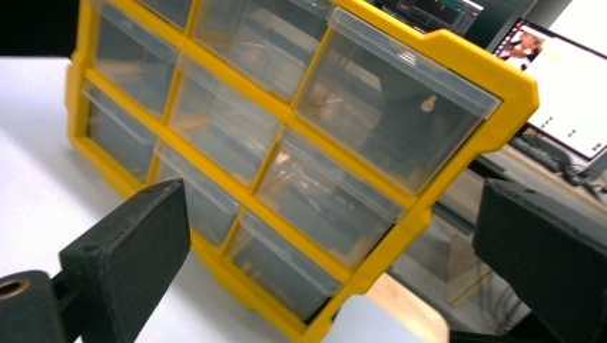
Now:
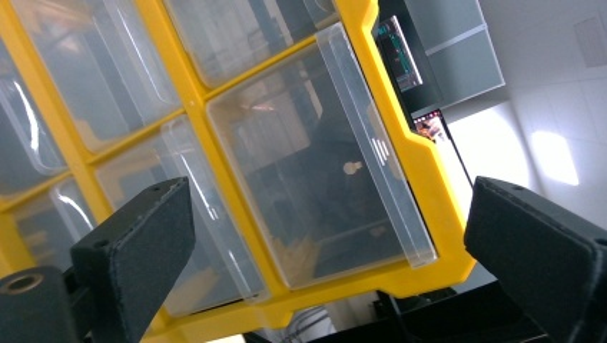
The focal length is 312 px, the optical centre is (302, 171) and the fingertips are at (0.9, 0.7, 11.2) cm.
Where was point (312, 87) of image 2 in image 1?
[356, 65]
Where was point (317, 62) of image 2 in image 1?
[344, 41]
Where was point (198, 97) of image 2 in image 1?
[288, 113]
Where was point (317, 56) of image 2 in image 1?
[339, 37]
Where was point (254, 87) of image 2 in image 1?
[315, 88]
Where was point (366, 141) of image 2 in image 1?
[400, 61]
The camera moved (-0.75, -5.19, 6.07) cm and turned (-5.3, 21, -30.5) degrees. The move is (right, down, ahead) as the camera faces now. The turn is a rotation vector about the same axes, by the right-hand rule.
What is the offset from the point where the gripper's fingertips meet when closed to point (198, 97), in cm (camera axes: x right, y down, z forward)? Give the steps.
Match in image 1: (288, 113)
Lens distortion: small
Without the rotation = (288, 113) rotated by (5.3, -21, 30.5) degrees = (214, 48)
Shift in y = 48 − 97 = -49 px
Pixels from centre = 48 − 171 = -123 px
Depth = (focal length × move down − pixels from centre × move ahead) ÷ shift = (312 × (-5.19) − (-123) × 6.07) ÷ (-49) = (-1619.28 − (-746.61)) ÷ (-49) = -872.67 ÷ (-49) = 17.8 cm
Right of the camera = (x − centre x) × depth ÷ focal length = (198 − 302) × 17.8 ÷ 312 = -5.9 cm
Down from the camera = (y − centre y) × depth ÷ focal length = (97 − 171) × 17.8 ÷ 312 = -4.2 cm
From the fingertips = (right, down, depth) − fingertips = (-5.9, -4.2, 17.8) − (0.9, 0.7, 11.2) = (-6.8, -4.9, 6.6) cm
Would the fingertips close on that exact spot? no
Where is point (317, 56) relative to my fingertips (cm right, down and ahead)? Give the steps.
Match in image 1: (339, 37)
Lens distortion: small
Without the rotation = (339, 37) rotated by (5.3, -21, 30.5) degrees = (301, 14)
Shift in y = 14 − 56 = -42 px
Pixels from centre = 14 − 171 = -157 px
Depth = (focal length × move down − pixels from centre × move ahead) ÷ shift = (312 × (-5.19) − (-157) × 6.07) ÷ (-42) = (-1619.28 − (-952.99)) ÷ (-42) = -666.29 ÷ (-42) = 15.9 cm
Right of the camera = (x − centre x) × depth ÷ focal length = (317 − 302) × 15.9 ÷ 312 = 0.8 cm
Down from the camera = (y − centre y) × depth ÷ focal length = (56 − 171) × 15.9 ÷ 312 = -5.9 cm
From the fingertips = (right, down, depth) − fingertips = (0.8, -5.9, 15.9) − (0.9, 0.7, 11.2) = (-0.1, -6.6, 4.7) cm
Would the fingertips close on that exact spot? no
